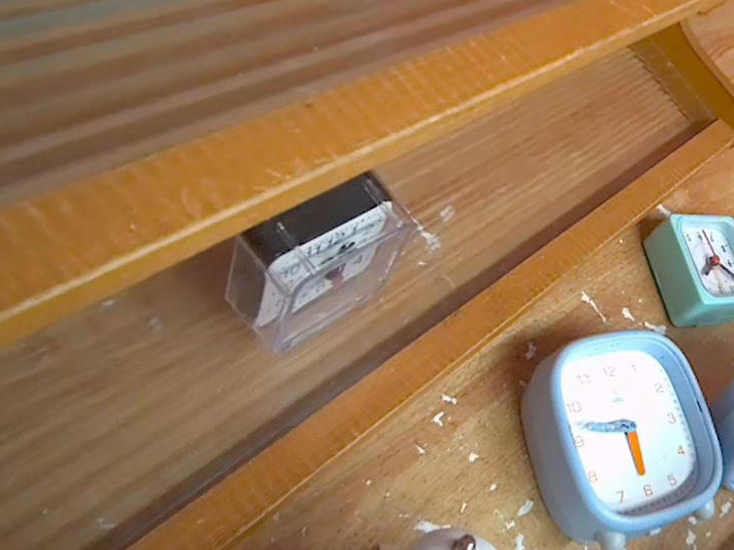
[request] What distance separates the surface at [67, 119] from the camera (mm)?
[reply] 167 millimetres
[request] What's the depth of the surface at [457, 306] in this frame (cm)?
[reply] 34.9 centimetres
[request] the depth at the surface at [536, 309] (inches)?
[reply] 14.3 inches
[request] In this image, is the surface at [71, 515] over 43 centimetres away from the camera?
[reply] no
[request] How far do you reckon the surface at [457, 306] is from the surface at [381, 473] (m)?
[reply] 0.088 metres
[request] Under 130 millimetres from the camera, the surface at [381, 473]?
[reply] no
